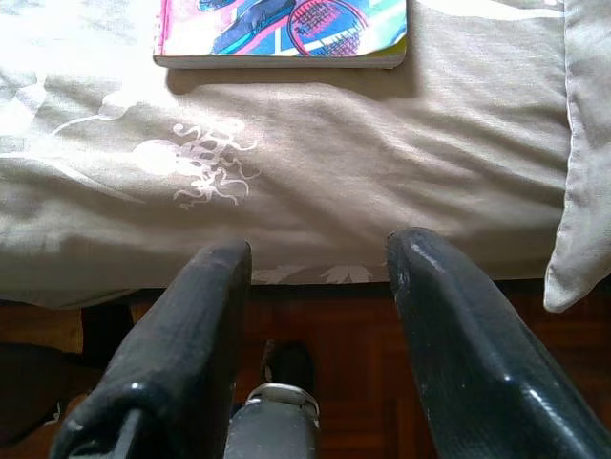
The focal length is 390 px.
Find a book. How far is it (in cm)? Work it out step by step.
Position in the image: (202, 33)
Edge pixels: (157, 34), (406, 34)
Apparent span = 406 - 157 = 249 px
Physical span: about 13.5 cm
Distance = focal length * physical span / apparent span = 390 * 13.5 / 249 = 21.1 cm
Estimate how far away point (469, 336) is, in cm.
6.0
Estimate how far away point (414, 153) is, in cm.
21.3
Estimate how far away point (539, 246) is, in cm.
23.2
